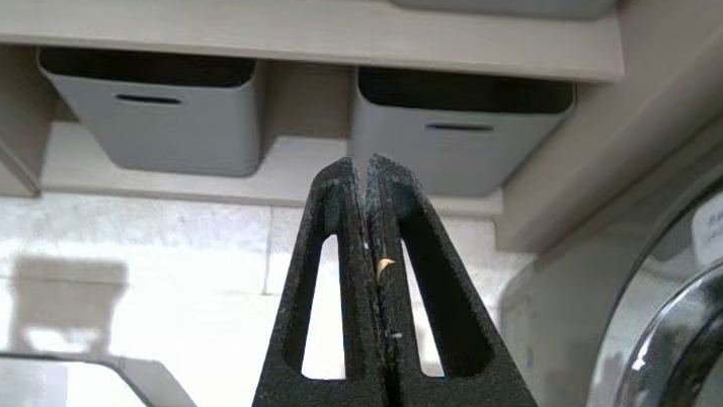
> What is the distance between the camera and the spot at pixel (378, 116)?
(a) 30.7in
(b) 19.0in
(a)
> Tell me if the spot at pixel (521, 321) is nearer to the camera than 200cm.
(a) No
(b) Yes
(b)
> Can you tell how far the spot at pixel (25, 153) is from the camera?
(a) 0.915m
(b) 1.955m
(a)
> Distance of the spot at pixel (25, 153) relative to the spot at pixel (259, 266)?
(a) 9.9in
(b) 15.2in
(b)
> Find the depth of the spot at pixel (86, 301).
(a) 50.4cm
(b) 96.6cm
(b)
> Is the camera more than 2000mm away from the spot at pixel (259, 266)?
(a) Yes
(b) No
(b)
